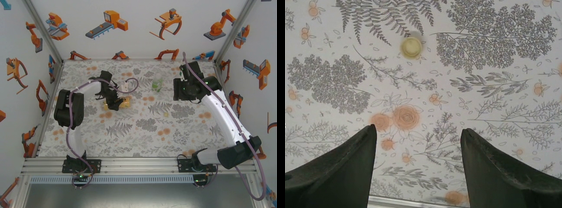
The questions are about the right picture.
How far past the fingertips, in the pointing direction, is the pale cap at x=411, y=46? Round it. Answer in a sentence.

Measured along the approach axis, the fingertips are short of the pale cap at x=411, y=46 by 8 in.

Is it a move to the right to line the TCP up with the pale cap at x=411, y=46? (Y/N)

N

